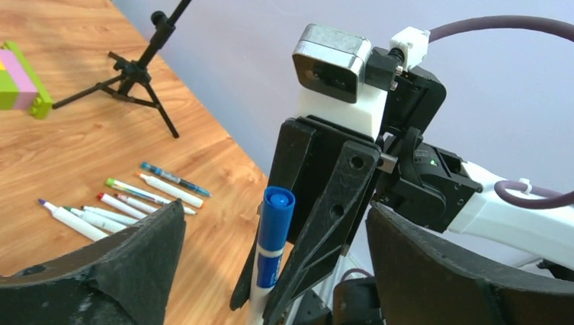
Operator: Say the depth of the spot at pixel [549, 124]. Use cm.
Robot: Around 57.9 centimetres
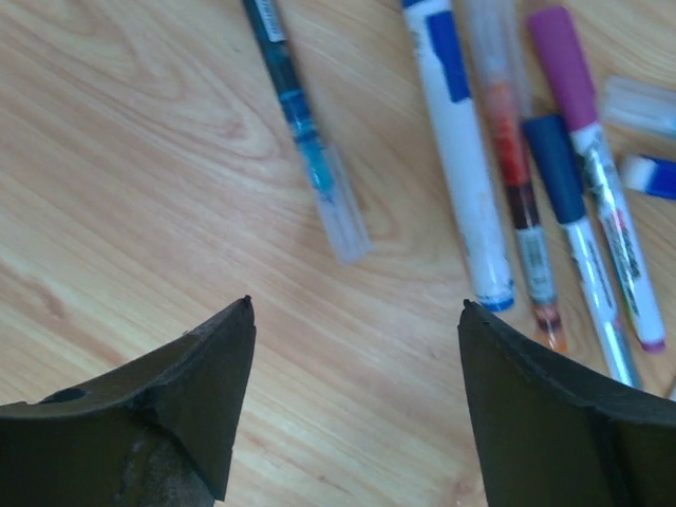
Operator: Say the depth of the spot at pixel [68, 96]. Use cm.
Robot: Around 17.3 centimetres
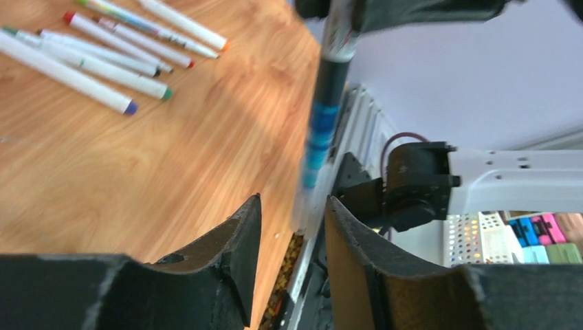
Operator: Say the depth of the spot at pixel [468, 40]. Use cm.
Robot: Around 50.9 centimetres
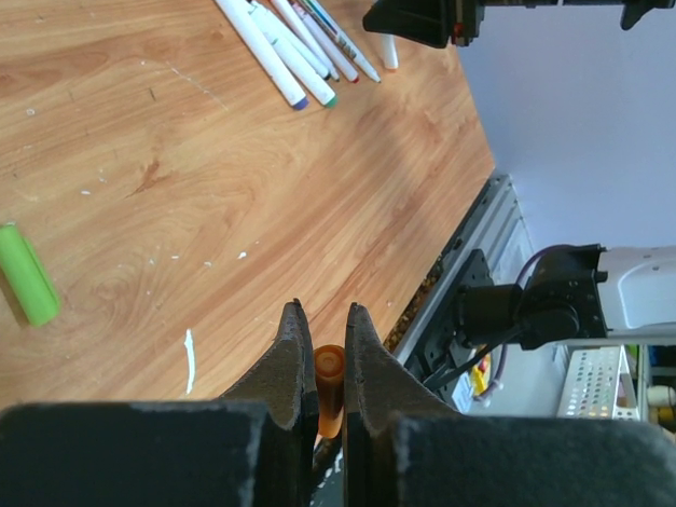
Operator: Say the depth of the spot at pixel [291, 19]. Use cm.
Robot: Around 34.7 centimetres
